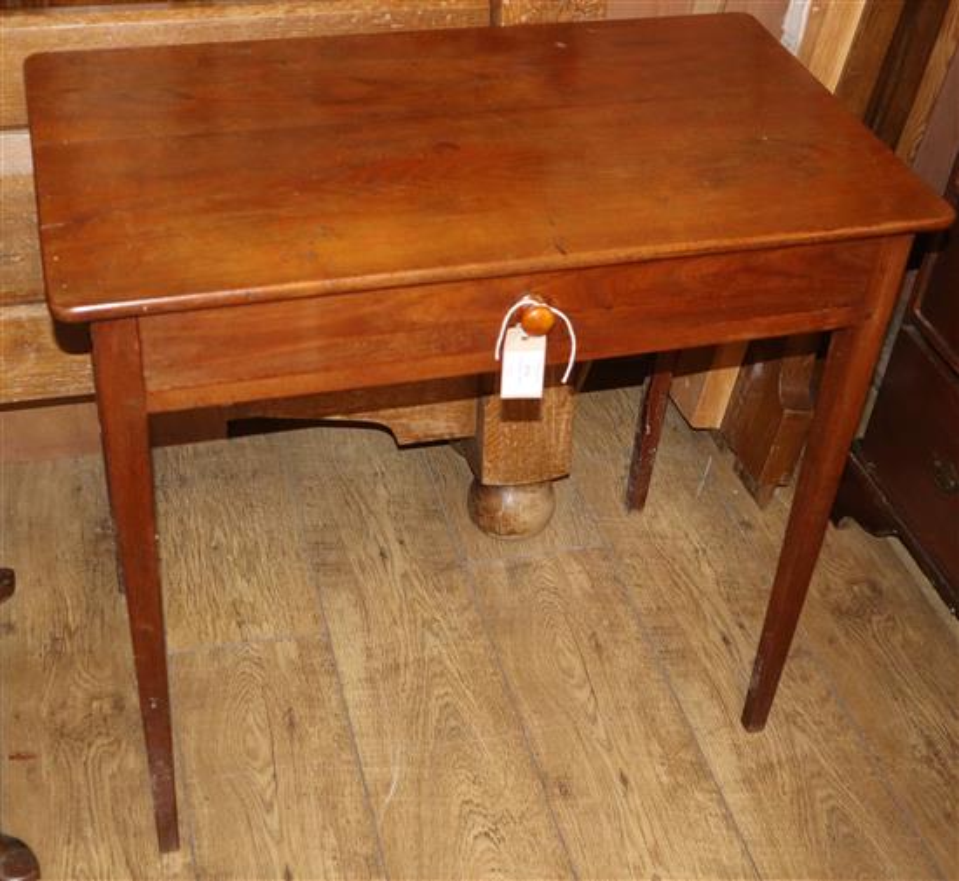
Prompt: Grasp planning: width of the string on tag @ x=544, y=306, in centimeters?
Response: About 8 centimeters.

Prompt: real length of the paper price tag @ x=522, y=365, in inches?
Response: About 3 inches.

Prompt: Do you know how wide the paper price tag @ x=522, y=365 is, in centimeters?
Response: About 4 centimeters.

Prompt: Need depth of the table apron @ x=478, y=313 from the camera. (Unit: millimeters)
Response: About 2131 millimeters.

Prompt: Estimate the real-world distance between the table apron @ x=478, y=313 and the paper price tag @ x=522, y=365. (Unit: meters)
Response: About 0.07 meters.

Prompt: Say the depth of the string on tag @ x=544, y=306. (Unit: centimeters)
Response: About 212 centimeters.

